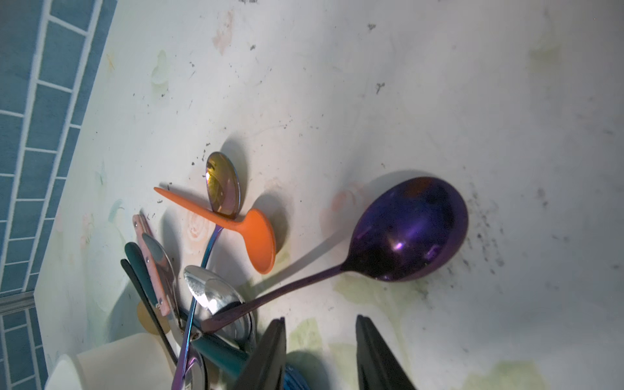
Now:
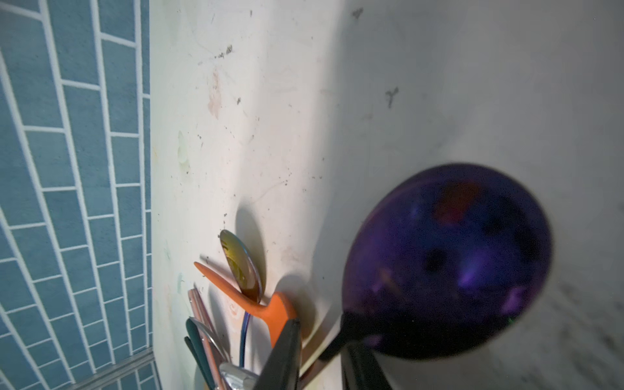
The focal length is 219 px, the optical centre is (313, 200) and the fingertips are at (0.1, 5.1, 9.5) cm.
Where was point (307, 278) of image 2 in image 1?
[287, 201]
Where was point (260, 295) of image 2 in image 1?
[236, 214]
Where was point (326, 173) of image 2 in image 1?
[323, 126]
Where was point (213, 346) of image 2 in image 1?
[161, 267]
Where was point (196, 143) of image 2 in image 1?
[185, 69]
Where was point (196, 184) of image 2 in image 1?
[173, 109]
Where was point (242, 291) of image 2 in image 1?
[219, 208]
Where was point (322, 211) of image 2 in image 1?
[312, 152]
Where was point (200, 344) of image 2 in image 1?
[142, 265]
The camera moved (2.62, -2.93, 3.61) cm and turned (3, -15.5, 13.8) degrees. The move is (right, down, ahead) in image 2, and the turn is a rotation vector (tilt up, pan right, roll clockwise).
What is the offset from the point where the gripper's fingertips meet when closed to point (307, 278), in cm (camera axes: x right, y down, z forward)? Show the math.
In image 1: (287, 201)
Lens distortion: small
Corrected for the turn = (287, 201) rotated by (-3, 15.5, -13.8) degrees = (348, 212)
Parallax in y = 212 − 278 = -66 px
Pixels from centre = 212 − 200 = 12 px
Depth = (focal length × move down − pixels from centre × move ahead) ÷ parallax = (219 × (-2.93) − 12 × 3.61) ÷ (-66) = (-641.67 − 43.32) ÷ (-66) = -684.99 ÷ (-66) = 10.4 cm
Right of the camera ≈ -0.3 cm
Down from the camera ≈ 3.4 cm
From the fingertips = (right, down, depth) − fingertips = (-0.3, 3.4, 10.4) − (0.1, 5.1, 9.5) = (-0.4, -1.7, 0.9) cm
Is that point where the fingertips would close? no
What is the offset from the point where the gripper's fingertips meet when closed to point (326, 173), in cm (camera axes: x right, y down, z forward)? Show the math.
In image 1: (323, 126)
Lens distortion: small, but non-square pixels can throw off triangulation
Depth by eye ≈ 9.6 cm
Right of the camera = (x − centre x) × depth ÷ focal length = (326 − 313) × 9.6 ÷ 219 = 0.6 cm
Down from the camera = (y − centre y) × depth ÷ focal length = (173 − 200) × 9.6 ÷ 219 = -1.2 cm
From the fingertips = (right, down, depth) − fingertips = (0.6, -1.2, 9.6) − (0.1, 5.1, 9.5) = (0.5, -6.3, 0.1) cm
Is that point where the fingertips would close? no
